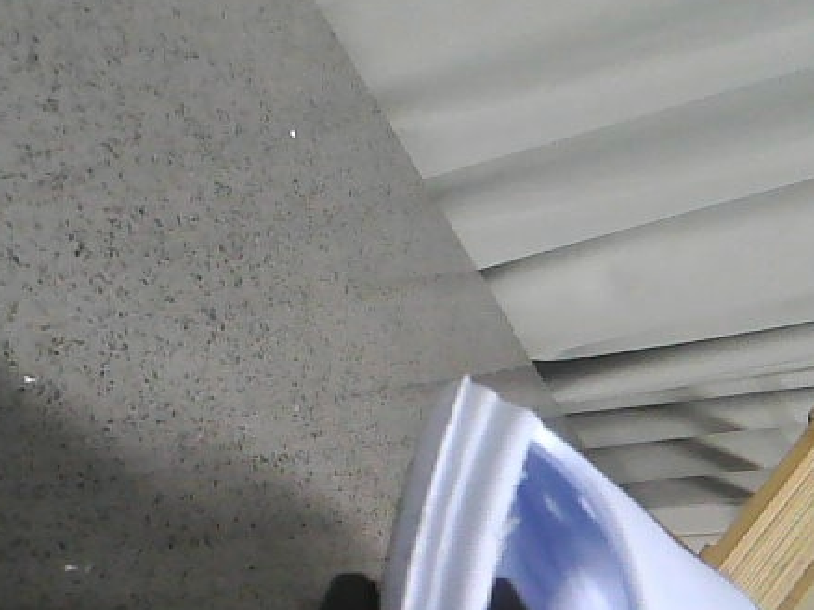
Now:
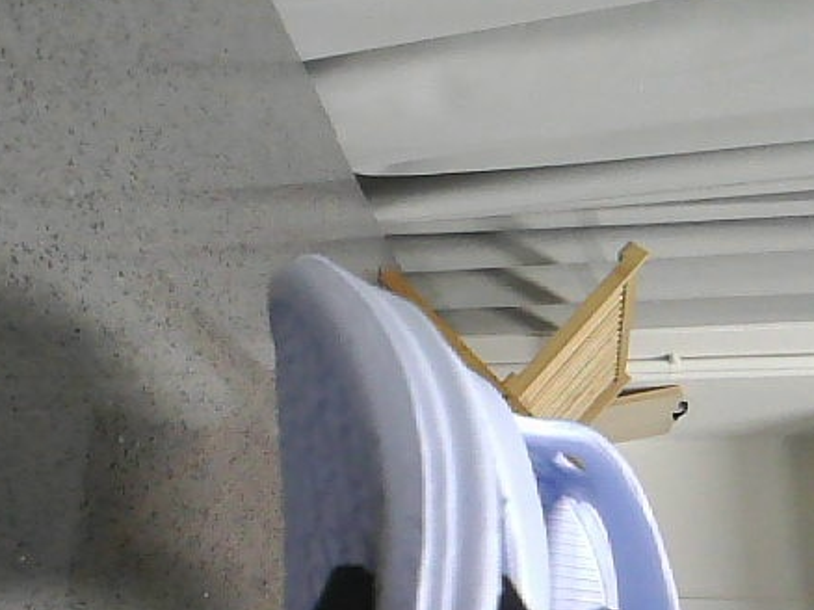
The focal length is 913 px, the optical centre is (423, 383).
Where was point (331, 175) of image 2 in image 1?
[511, 365]
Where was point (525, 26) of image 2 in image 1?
[682, 217]
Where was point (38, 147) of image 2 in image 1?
[271, 375]
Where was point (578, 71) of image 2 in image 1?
[740, 250]
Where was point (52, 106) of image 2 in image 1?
[281, 341]
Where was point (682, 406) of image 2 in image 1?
out of view
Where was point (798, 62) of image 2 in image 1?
out of view
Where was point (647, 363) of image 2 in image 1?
out of view
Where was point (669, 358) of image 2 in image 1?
out of view
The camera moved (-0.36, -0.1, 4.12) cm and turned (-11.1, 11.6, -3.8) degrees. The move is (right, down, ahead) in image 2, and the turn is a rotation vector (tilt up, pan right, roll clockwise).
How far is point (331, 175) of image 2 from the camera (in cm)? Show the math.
Match in image 1: (511, 365)
Lens distortion: small
Corrected for the turn = (511, 365) rotated by (11.1, -11.6, 3.8) degrees = (332, 184)
Disparity in y = 184 - 175 = 9 px, too small to triangulate
Estimated depth ≈ 77.4 cm
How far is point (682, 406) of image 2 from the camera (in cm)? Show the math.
Match in image 1: out of view, so can't triangulate
Estimated depth ≈ 159.9 cm
